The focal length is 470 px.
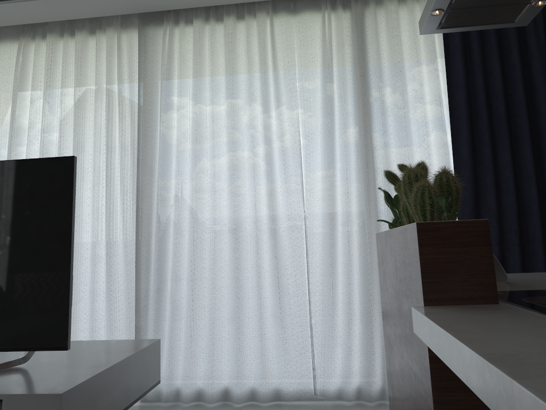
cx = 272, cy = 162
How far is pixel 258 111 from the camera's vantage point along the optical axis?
3.16 m

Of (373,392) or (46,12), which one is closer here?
(373,392)

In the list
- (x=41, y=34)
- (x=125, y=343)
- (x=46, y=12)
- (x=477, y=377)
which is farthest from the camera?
(x=41, y=34)

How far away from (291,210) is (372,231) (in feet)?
1.68

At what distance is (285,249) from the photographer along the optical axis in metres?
2.98

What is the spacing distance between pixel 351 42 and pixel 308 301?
171 centimetres

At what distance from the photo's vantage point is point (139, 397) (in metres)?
2.01

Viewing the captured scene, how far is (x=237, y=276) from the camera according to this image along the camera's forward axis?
2919mm

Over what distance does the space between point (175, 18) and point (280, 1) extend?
0.76 metres

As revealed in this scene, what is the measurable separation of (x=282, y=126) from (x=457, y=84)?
113cm

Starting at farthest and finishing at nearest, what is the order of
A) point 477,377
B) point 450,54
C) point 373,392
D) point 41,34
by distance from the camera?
point 41,34 → point 450,54 → point 373,392 → point 477,377

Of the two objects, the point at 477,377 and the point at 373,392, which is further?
the point at 373,392

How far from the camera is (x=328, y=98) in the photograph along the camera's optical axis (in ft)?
9.92

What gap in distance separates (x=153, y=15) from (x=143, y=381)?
7.86ft

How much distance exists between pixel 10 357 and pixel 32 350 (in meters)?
0.45

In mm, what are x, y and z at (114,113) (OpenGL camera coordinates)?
(-1102, 344, -3283)

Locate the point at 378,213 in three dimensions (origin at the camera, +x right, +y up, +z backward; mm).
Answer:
(659, -318, -2946)

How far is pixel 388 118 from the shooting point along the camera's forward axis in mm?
3063

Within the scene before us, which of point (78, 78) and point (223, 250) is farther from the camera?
point (78, 78)

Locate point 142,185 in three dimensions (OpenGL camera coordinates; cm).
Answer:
(-87, -15, -312)

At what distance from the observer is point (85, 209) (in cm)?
320

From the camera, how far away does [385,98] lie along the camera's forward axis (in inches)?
121

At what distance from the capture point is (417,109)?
3.03 metres
